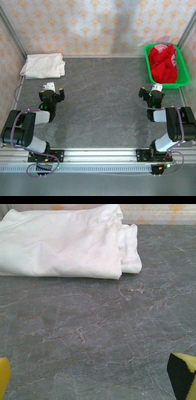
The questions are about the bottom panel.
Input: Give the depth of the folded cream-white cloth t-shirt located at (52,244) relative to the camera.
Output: about 0.261 meters
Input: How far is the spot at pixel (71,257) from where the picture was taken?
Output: about 0.242 meters
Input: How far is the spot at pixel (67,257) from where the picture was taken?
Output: about 0.241 meters
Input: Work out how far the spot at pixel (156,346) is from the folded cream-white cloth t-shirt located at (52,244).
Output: about 0.216 meters
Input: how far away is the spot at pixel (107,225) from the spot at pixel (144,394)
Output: about 0.267 meters
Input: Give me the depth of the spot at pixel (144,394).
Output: about 0.151 meters
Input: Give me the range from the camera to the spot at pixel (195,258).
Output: about 0.284 meters
